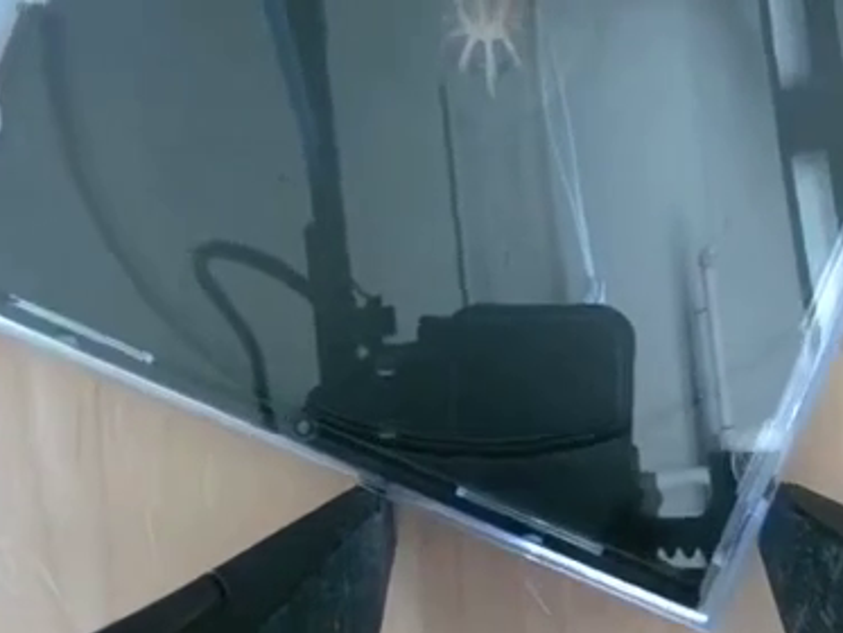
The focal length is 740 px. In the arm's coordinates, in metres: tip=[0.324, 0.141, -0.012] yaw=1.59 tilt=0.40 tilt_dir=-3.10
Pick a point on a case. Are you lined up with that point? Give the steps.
Case: pixel (719, 593)
Spot straight below the gripper: (576, 532)
Offset right in the picture ≈ 0.021 m
Offset up in the picture ≈ -0.009 m
Picture right, in the arm's axes = (cos(yaw), sin(yaw)) = (cos(1.59), sin(1.59)) = (-0.019, 1.000)
Picture up, in the arm's axes = (-sin(yaw), cos(yaw)) = (-1.000, -0.019)
Move = offset right * picture right + offset up * picture up = 0.021 * (-0.019, 1.000) + (-0.009) * (-1.000, -0.019) = (0.009, 0.021) m
Goal = tip + move = (0.324, 0.141) + (0.009, 0.021) = (0.333, 0.162) m
Length of the move = sqrt(0.009^2 + 0.021^2) = 0.023 m
Lined up (within 0.02 m)? 0.023 >= 0.02, so no
